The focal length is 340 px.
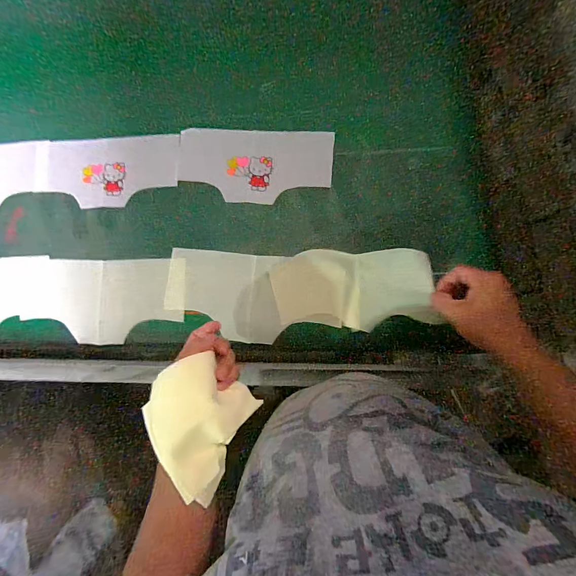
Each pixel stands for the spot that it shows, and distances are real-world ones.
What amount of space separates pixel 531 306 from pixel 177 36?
111.8 centimetres

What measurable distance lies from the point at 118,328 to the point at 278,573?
503 mm

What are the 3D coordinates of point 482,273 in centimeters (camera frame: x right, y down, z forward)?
(24.4, -1.8, 42.1)

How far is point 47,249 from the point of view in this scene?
63.6cm

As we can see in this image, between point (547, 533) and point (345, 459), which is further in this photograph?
point (345, 459)

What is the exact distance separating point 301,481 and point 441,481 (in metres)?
0.123

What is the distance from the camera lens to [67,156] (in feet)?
2.128

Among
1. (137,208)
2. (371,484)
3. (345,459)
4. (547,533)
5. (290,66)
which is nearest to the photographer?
(547,533)

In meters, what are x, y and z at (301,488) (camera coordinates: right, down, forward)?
(0.012, 0.184, 0.309)

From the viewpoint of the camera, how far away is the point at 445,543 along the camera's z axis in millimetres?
222

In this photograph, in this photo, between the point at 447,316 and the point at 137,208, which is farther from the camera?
the point at 137,208

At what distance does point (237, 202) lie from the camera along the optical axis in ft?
1.969

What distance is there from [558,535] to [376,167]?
47.7cm

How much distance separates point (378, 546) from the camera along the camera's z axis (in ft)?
0.776

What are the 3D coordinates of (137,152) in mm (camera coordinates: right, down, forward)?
(-282, -254, 628)

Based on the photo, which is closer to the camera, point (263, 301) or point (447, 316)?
point (447, 316)

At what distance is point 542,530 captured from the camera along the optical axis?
214 millimetres

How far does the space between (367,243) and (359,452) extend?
1.067 feet

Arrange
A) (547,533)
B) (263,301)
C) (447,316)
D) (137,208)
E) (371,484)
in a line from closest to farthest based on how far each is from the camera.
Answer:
1. (547,533)
2. (371,484)
3. (447,316)
4. (263,301)
5. (137,208)

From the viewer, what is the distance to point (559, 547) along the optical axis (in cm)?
20.5

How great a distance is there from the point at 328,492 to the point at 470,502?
11.0 centimetres

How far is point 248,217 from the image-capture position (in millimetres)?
600

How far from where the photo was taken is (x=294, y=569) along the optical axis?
0.240 m
